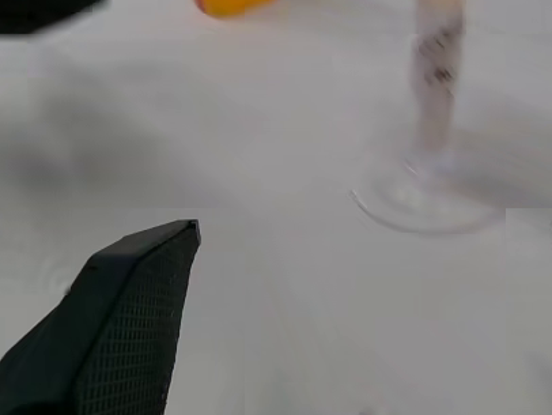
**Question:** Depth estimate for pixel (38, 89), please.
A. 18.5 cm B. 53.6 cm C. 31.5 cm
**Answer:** C.

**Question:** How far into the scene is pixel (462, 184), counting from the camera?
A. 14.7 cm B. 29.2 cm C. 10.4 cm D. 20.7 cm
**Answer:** D.

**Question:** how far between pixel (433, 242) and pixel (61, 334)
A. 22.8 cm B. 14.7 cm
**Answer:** B.

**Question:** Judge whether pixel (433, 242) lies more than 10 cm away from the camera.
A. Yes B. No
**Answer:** A.

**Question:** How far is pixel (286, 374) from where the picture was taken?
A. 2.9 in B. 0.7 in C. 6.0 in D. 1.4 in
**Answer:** C.

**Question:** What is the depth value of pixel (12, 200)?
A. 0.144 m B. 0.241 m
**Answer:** B.

